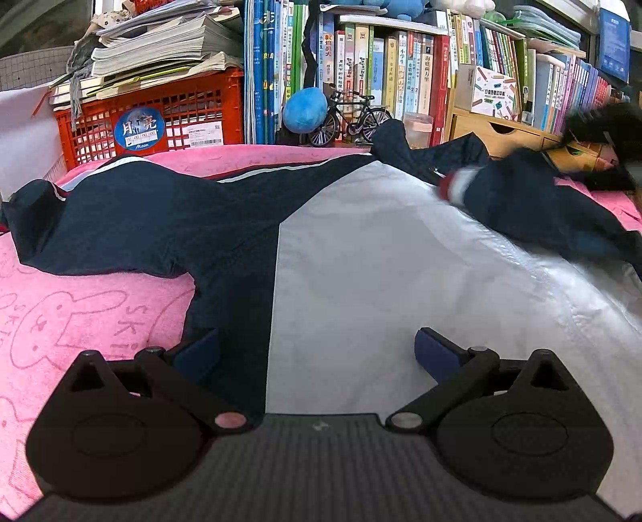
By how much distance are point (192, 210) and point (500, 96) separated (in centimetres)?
56.5

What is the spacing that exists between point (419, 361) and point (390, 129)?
315mm

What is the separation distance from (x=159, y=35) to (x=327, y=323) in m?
0.428

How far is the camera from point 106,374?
0.214ft

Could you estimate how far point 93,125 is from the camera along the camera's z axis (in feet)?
1.226

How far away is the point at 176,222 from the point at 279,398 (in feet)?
0.568

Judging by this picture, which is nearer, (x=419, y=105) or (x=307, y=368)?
(x=307, y=368)

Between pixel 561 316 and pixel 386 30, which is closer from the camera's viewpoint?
pixel 561 316

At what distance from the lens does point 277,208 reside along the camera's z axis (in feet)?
0.832

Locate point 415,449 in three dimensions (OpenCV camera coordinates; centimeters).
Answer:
(1.9, 3.8, 4.9)

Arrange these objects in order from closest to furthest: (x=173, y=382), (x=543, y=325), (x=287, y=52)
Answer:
(x=173, y=382)
(x=543, y=325)
(x=287, y=52)

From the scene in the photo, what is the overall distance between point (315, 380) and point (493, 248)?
0.586ft

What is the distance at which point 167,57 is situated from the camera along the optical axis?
0.294 m

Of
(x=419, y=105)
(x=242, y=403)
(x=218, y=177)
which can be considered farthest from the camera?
(x=419, y=105)

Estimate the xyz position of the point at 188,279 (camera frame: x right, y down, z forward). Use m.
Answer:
(-0.088, 0.012, 0.187)

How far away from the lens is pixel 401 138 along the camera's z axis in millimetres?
348

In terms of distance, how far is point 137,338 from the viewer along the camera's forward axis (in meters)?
0.144

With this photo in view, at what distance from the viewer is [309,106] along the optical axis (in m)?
0.403

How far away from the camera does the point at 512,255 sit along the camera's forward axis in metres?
0.203

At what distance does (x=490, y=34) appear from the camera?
40.8 cm

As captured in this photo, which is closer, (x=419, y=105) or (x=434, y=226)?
(x=434, y=226)

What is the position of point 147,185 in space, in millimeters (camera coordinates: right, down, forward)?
(-176, -76, 260)

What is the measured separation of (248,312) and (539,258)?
22.6 centimetres
